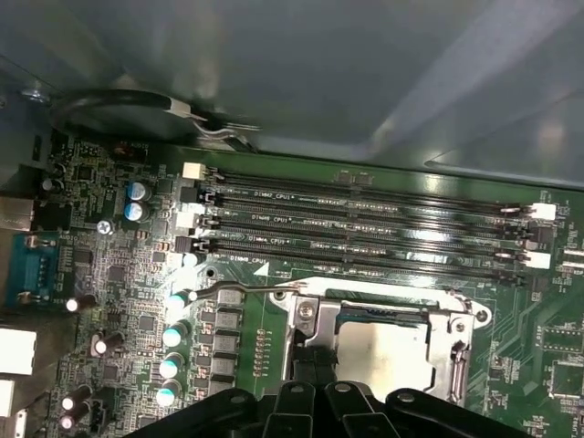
Prompt: Could you estimate how far the spot at pixel (114, 398) is from the camera?
Response: That's 0.167 m.

Prompt: Tell me if the spot at pixel (562, 87) is nearer to the camera than 0.042 m. Answer yes or no.
Response: no

Prompt: 0.3 m — is the spot at pixel (327, 322) closer than that to the camera? Answer yes or no.
Response: yes

Prompt: Camera distance of the spot at pixel (78, 392)?
Response: Estimated at 0.159 m.

Prompt: Is the spot at pixel (332, 47) at a shallower depth than the spot at pixel (275, 150)? Answer yes or no.
Response: yes

